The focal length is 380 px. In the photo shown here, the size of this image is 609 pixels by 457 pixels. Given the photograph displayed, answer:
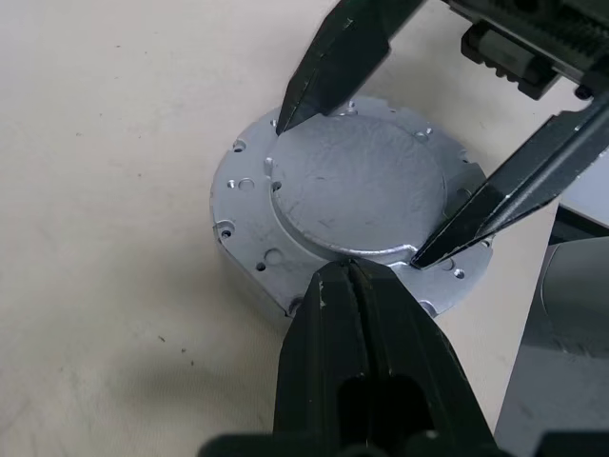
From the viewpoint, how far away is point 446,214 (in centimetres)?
11.3

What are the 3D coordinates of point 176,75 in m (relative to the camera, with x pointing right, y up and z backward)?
(-0.065, 0.080, -0.188)

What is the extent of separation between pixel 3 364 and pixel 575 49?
18.5cm

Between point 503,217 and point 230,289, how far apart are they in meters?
0.092

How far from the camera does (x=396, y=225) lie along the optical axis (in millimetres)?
109

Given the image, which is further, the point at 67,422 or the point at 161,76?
the point at 161,76

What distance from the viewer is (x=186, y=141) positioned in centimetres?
16.7

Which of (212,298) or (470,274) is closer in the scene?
(470,274)

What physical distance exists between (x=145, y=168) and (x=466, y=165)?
0.414 ft

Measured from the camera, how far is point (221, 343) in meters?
0.126

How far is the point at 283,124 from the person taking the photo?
0.421ft

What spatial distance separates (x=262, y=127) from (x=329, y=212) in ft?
0.151

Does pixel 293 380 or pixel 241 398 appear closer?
pixel 293 380

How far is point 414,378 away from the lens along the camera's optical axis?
58mm

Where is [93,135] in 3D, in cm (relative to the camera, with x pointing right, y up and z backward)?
(-9.2, 4.2, -16.2)

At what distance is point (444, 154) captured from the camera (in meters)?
0.128

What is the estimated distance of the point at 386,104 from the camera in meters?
0.137
